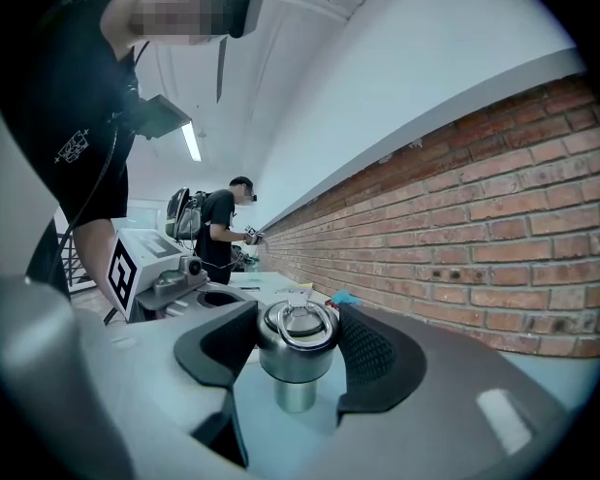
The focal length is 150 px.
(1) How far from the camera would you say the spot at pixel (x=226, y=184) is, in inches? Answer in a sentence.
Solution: From where the picture was taken, the spot at pixel (x=226, y=184) is about 141.8 inches away.
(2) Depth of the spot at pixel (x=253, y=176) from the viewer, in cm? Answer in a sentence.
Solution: The distance from the camera to the spot at pixel (x=253, y=176) is 387.6 centimeters.
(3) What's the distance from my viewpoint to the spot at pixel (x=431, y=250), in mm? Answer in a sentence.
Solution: From where the picture was taken, the spot at pixel (x=431, y=250) is about 364 millimeters away.
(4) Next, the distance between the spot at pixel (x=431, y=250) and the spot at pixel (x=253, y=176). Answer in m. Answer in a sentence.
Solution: The spot at pixel (x=431, y=250) and the spot at pixel (x=253, y=176) are 4.344 meters apart.
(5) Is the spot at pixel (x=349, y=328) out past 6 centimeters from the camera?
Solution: Yes
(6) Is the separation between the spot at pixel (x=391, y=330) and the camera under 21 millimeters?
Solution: No
